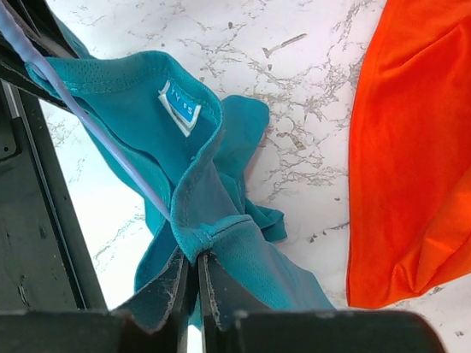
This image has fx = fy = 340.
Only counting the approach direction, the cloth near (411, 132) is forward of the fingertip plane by 249 mm.
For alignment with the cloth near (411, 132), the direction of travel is right.
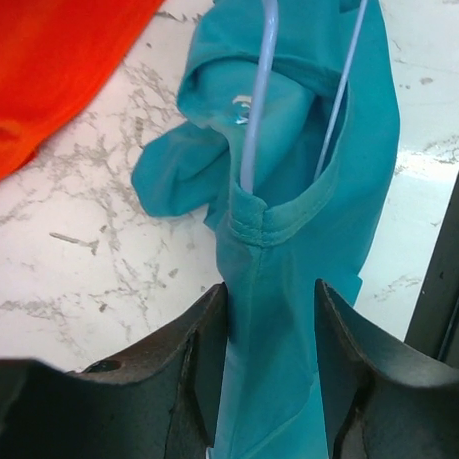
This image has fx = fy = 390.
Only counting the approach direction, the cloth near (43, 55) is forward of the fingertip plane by 338 mm.
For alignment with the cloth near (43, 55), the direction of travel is left.
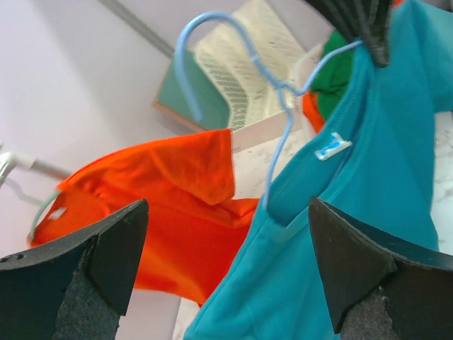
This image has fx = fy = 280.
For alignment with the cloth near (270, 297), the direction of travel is right.
